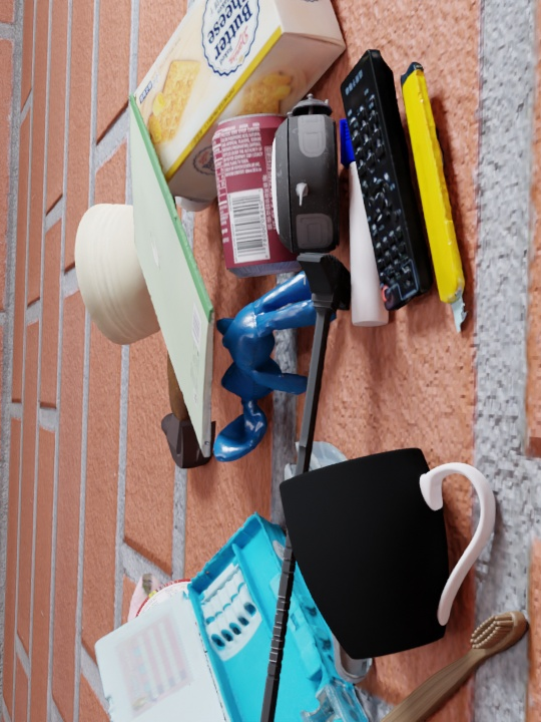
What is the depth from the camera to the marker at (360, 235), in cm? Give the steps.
Opposite edges: (346, 120), (359, 326)
Actual size across the view ~ 13.1 cm
Size in the image = sqrt((359 - 346)**2 + (326 - 120)**2) = 206 px
Focal length ~ 920 px
Distance from the camera = focal length * actual size / size in the image = 920 * 13.1 / 206 = 58.5 cm
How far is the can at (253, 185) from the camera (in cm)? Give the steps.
Opposite edges: (245, 116), (262, 276)
Actual size across the view ~ 12.0 cm
Size in the image = sqrt((262 - 245)**2 + (276 - 116)**2) = 161 px
Distance from the camera = focal length * actual size / size in the image = 920 * 12.0 / 161 = 68.6 cm
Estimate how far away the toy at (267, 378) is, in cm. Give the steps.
Opposite edges: (302, 272), (217, 460)
Actual size across the view ~ 15.7 cm
Size in the image = sqrt((302 - 217)**2 + (460 - 272)**2) = 206 px
Distance from the camera = focal length * actual size / size in the image = 920 * 15.7 / 206 = 70.1 cm
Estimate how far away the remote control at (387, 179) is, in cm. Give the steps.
Opposite edges: (361, 57), (412, 299)
Actual size across the view ~ 14.8 cm
Size in the image = sqrt((412 - 361)**2 + (299 - 57)**2) = 247 px
Distance from the camera = focal length * actual size / size in the image = 920 * 14.8 / 247 = 55.1 cm
